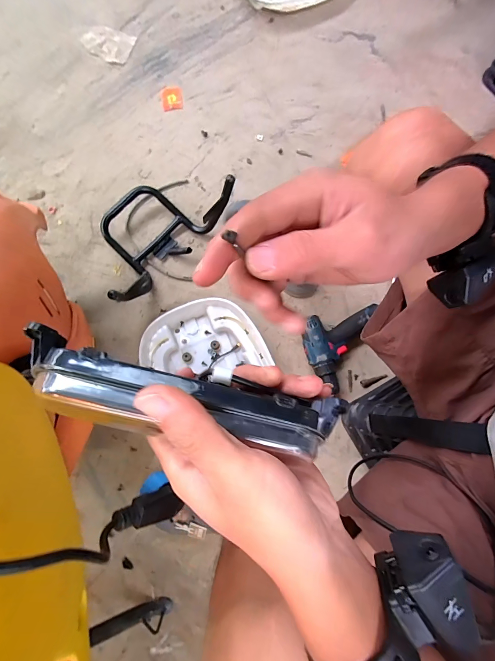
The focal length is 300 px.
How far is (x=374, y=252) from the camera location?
6.02 inches

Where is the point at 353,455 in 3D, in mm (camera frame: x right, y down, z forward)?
(232, 276, 635)

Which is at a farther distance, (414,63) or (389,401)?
(414,63)

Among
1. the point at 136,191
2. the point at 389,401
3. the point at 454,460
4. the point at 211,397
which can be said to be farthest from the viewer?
the point at 136,191

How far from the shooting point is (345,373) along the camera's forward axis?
0.68m

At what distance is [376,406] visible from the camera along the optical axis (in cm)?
53.7

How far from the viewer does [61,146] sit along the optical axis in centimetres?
82.2

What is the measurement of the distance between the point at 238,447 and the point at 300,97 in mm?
996

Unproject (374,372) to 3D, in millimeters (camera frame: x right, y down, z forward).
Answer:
(288, 99, 669)

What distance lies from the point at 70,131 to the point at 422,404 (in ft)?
3.37

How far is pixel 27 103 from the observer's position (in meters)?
0.85

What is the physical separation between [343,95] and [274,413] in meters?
0.99

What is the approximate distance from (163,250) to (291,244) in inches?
25.42

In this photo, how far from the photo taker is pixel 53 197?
778 mm

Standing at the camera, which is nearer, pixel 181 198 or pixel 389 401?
pixel 389 401

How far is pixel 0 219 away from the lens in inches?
16.00

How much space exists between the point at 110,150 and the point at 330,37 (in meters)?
0.70

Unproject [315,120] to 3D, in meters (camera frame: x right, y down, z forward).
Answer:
(0.183, -0.550, 0.838)

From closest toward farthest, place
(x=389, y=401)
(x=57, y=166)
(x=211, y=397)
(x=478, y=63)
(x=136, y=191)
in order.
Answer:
1. (x=211, y=397)
2. (x=389, y=401)
3. (x=136, y=191)
4. (x=57, y=166)
5. (x=478, y=63)

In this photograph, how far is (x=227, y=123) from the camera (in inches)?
32.96

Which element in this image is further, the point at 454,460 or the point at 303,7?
the point at 303,7

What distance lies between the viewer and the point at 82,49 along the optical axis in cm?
89.4

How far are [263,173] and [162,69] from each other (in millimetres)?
417
